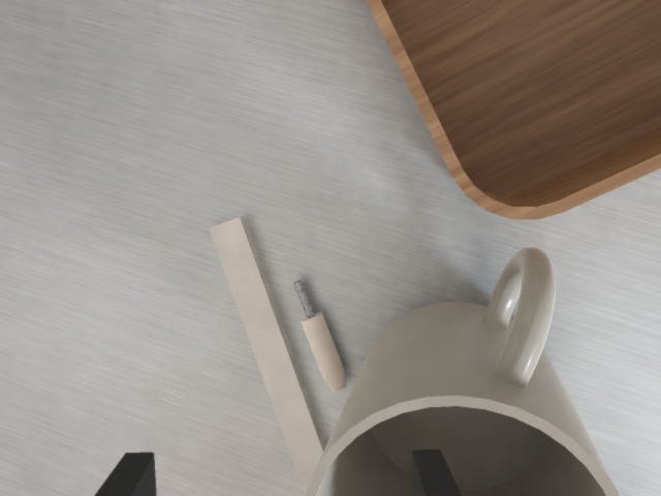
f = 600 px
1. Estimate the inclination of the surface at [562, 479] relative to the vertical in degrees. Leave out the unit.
0
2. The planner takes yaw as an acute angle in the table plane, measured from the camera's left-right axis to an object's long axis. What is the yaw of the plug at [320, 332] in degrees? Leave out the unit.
68
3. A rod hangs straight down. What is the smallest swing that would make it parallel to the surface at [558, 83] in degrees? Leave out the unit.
90
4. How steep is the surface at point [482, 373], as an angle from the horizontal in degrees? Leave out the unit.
90
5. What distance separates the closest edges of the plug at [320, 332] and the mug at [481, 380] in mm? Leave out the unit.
5
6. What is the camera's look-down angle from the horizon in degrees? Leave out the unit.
76
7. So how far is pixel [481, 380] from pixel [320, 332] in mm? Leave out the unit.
113
